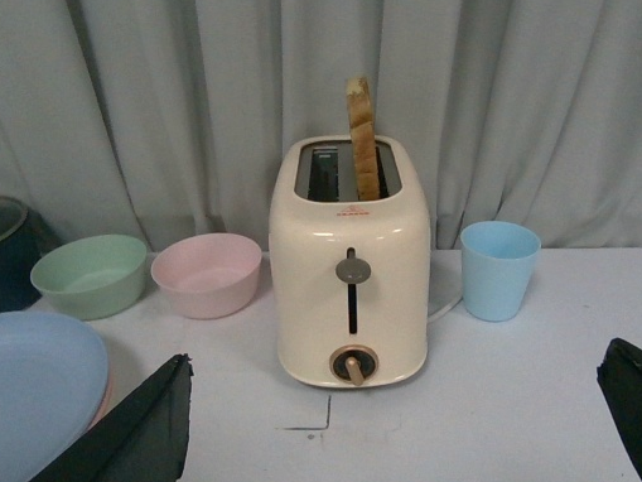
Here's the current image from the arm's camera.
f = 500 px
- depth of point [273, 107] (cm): 50.6
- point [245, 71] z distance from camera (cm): 47.8
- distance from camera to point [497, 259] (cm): 45.1
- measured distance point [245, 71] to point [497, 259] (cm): 29.3
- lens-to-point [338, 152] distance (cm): 49.4
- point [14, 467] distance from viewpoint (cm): 37.1
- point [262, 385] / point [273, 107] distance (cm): 26.8
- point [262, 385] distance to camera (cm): 43.7
